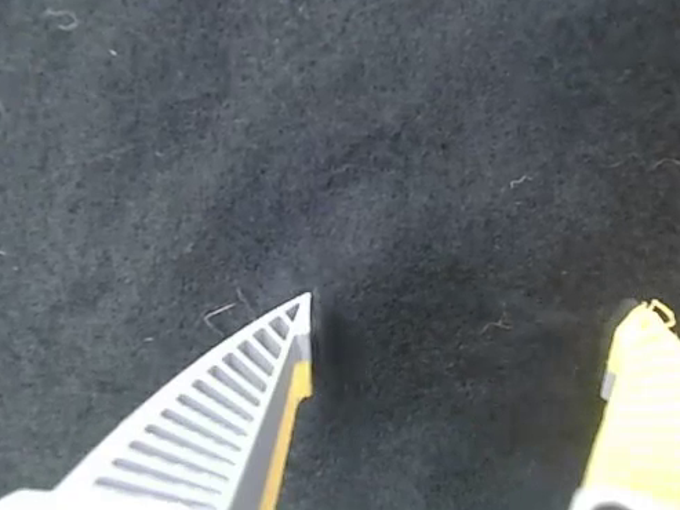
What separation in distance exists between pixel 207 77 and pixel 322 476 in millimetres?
84

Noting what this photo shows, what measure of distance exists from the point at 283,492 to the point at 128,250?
59 mm

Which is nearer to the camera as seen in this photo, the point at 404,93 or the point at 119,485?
the point at 119,485

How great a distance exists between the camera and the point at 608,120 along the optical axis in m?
0.121

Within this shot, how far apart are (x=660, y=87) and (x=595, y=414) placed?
0.218 ft

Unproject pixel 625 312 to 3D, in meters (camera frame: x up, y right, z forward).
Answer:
(-0.011, 0.056, 0.124)

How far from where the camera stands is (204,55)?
0.392 feet

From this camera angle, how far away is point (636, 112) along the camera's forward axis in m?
0.120

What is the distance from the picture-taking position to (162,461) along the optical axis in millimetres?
87

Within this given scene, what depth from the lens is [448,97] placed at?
12.0 cm

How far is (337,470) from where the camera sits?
0.133m

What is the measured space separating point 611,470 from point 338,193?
0.220ft

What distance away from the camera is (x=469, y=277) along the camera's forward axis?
0.414 ft

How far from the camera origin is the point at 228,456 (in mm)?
88

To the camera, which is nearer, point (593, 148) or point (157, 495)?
point (157, 495)

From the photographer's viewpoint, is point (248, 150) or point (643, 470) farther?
point (248, 150)

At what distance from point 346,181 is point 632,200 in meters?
0.057

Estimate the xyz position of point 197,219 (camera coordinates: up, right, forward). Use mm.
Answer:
(7, -28, 124)

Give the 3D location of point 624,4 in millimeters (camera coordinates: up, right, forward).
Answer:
(48, 54, 117)

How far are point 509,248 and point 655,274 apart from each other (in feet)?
0.098

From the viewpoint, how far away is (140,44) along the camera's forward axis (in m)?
0.119
